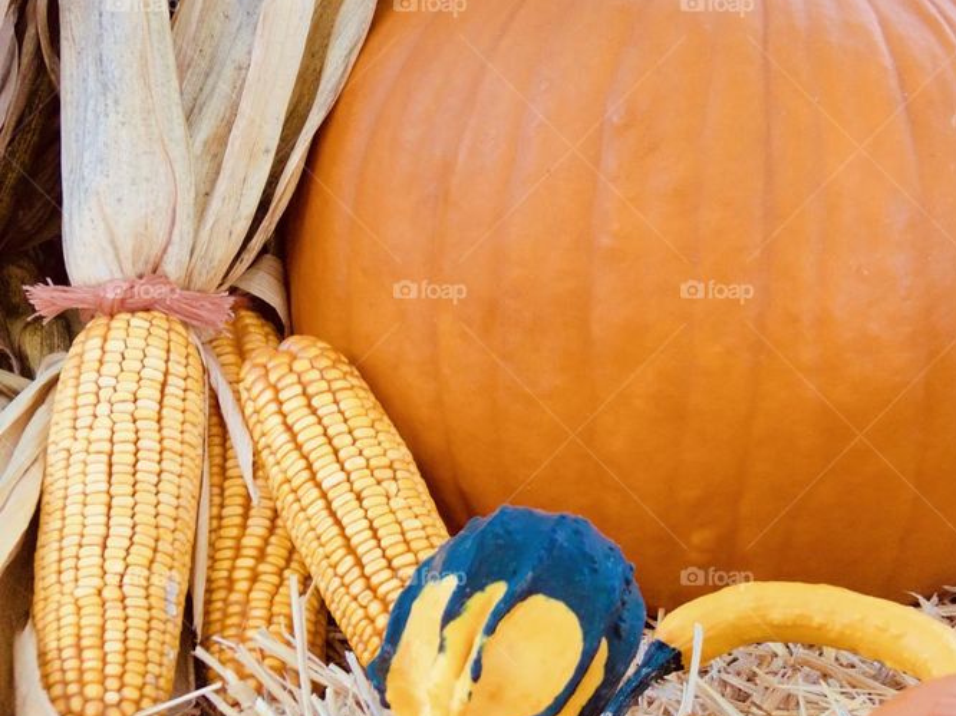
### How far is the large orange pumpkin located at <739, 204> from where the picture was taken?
about 116.0 centimetres

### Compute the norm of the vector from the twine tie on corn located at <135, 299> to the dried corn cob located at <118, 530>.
about 10.8 centimetres

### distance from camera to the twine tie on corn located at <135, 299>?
about 117.6 centimetres

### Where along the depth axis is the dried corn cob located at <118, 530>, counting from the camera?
about 111.0 centimetres

